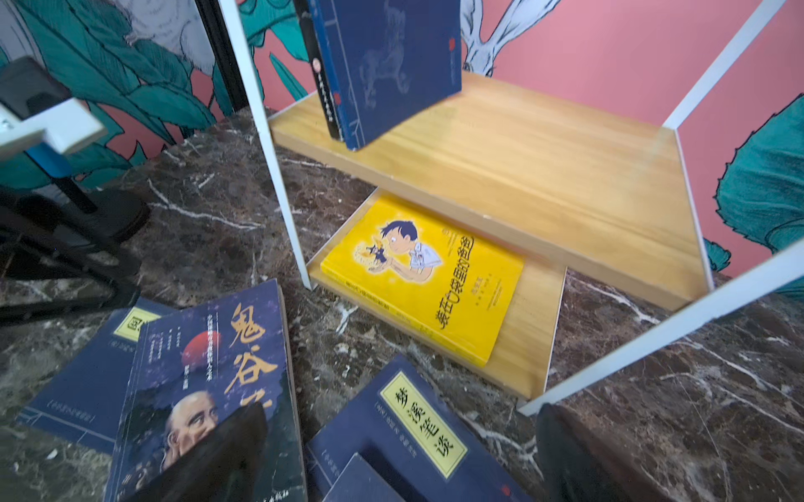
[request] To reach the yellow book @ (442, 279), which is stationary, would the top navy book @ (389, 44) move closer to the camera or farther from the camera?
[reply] farther
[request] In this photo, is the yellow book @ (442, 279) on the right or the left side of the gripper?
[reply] right
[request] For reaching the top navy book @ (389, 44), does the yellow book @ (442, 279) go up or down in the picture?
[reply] up
